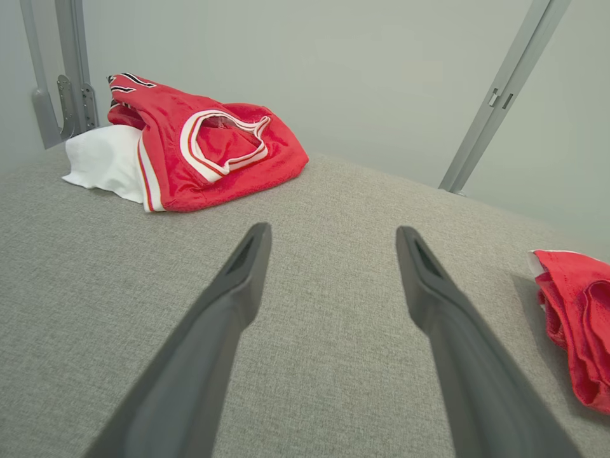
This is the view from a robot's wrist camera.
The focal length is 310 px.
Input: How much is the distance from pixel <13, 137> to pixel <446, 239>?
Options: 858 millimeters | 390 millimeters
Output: 858 millimeters
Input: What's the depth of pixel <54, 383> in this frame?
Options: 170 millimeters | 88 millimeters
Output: 170 millimeters
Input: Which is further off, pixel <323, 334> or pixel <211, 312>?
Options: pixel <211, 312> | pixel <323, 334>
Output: pixel <323, 334>
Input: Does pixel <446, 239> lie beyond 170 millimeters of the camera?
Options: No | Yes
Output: Yes
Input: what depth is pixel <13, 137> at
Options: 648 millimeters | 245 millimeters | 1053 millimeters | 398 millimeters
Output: 648 millimeters
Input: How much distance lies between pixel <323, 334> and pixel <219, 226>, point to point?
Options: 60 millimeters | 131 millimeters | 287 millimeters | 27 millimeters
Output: 131 millimeters
